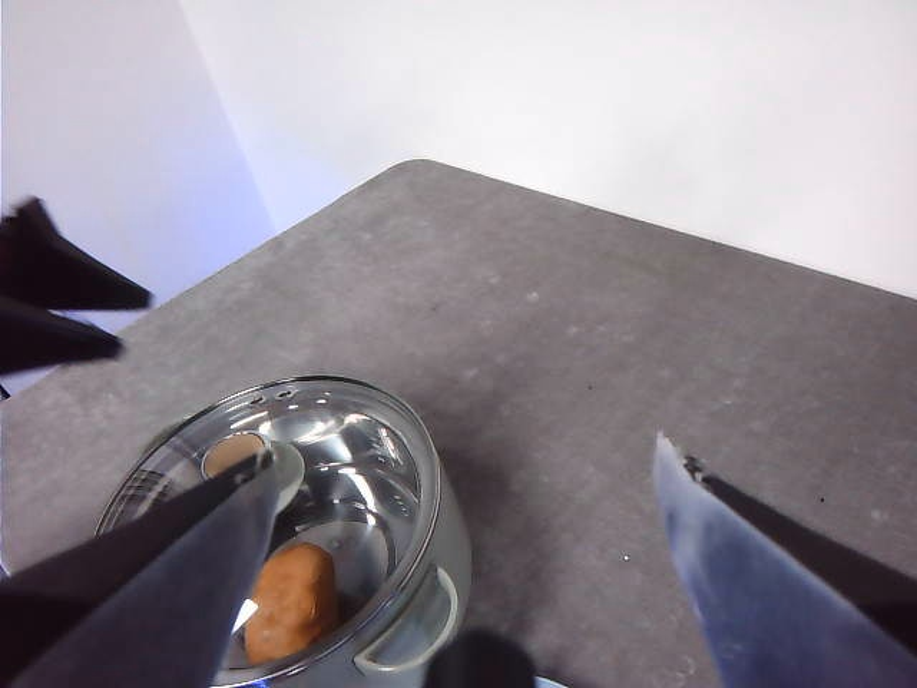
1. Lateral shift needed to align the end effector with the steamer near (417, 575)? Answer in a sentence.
The side offset from the fingertips to the steamer near (417, 575) works out to 3.1 cm to the left.
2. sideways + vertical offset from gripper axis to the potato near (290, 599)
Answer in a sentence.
The alignment correction needed for the potato near (290, 599) in the gripper's own frame is 11.6 cm to the left and 23.7 cm down.
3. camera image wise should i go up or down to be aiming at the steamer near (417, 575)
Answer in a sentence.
To aim directly at the steamer near (417, 575), the end effector must shift, in its own camera frame, down.
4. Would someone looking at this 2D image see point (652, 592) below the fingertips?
Yes.
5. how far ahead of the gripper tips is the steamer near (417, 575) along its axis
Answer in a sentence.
Along where the gripper points, the separation between its tips and the steamer near (417, 575) is 20.0 cm.
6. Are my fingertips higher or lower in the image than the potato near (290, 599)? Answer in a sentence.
In the image, the fingertips appear higher than the potato near (290, 599).
